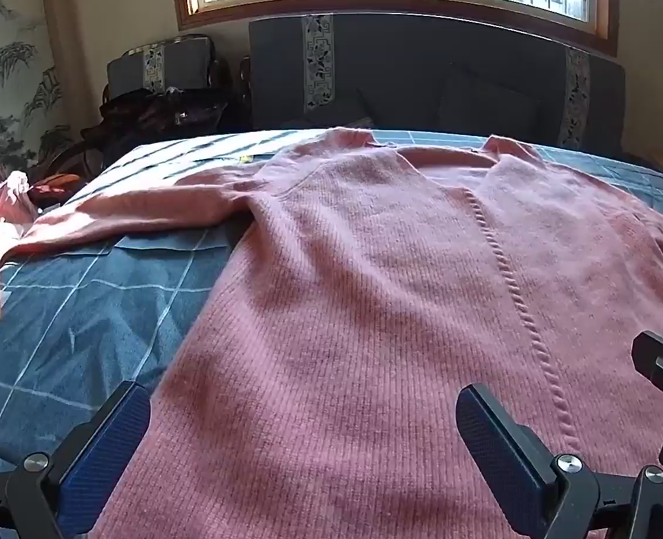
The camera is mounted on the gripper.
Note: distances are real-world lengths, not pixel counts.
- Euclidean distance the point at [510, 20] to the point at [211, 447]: 1.699 m
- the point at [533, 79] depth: 1.089 m
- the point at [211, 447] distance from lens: 0.177 m
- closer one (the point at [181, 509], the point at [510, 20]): the point at [181, 509]
